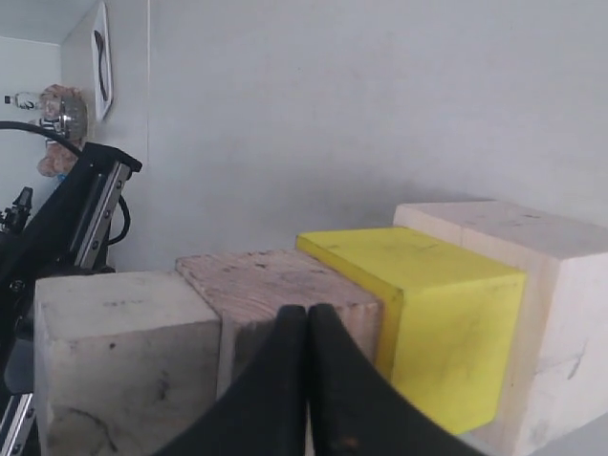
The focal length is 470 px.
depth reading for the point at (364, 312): 5.4 in
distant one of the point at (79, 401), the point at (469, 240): the point at (469, 240)
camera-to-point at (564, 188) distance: 9.3 in
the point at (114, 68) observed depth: 44.4 in
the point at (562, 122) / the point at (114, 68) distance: 44.1 in
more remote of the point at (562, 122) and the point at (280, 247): the point at (280, 247)
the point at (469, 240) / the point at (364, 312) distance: 2.9 in
